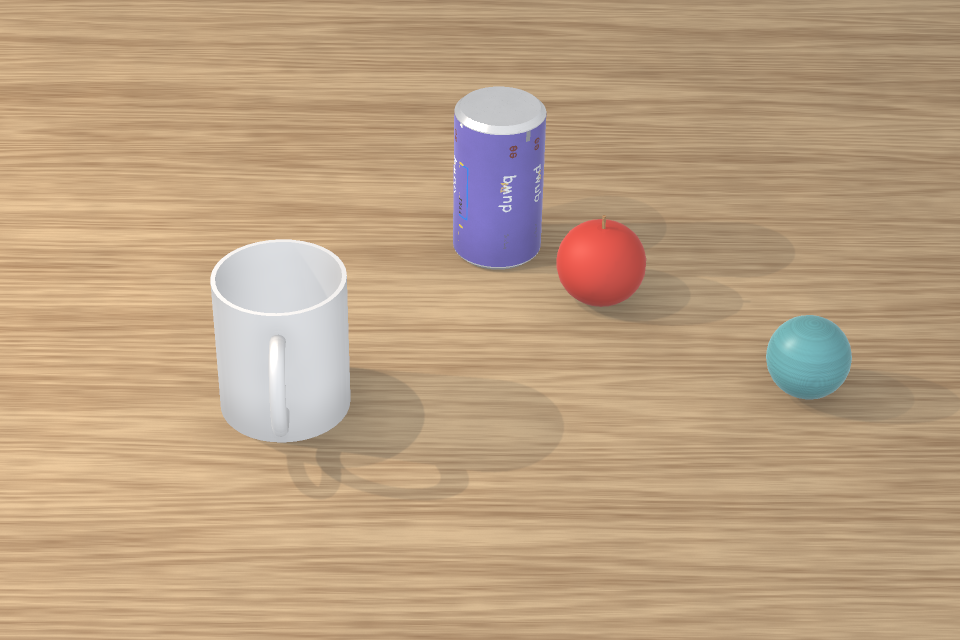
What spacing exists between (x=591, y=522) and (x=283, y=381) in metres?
0.210

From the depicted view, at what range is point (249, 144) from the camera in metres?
1.513

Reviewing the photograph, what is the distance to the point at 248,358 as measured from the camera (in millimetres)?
1168

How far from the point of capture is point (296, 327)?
1.152m

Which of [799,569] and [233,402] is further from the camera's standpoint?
[233,402]

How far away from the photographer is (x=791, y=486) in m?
1.176

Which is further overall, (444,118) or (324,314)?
(444,118)

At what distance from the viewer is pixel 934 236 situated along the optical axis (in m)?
1.418

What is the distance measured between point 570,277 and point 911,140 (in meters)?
0.392

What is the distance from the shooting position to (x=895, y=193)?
1.468 metres

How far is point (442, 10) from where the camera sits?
1719 millimetres

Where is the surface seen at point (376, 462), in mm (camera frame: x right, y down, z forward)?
(-67, 92, 1189)

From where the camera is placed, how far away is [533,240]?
4.485ft

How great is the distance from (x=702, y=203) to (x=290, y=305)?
1.236ft

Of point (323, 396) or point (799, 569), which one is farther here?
point (323, 396)

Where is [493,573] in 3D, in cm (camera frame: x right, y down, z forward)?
(0.8, 15.2, 110.7)

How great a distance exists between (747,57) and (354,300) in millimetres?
508
